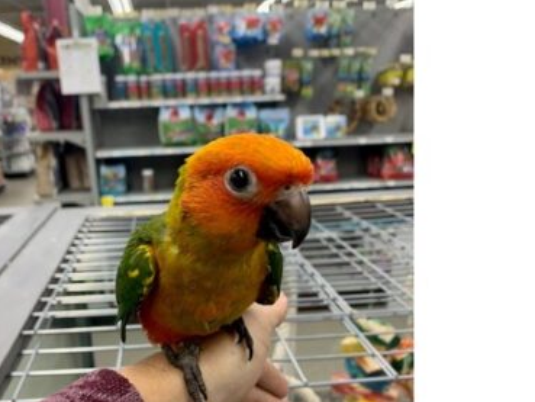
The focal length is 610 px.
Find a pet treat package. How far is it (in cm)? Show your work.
Location: (128, 45)
Opposite edges: (125, 19), (132, 73)
Size in the image = √((132 - 125)² + (73 - 19)²) = 54 px
Actual size ≈ 20.9 cm
Depth = focal length × actual size / size in the image = 610 × 20.9 / 54 = 236.1 cm
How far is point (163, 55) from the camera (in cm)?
237.9
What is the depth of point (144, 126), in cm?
261.4
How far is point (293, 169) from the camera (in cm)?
62.2
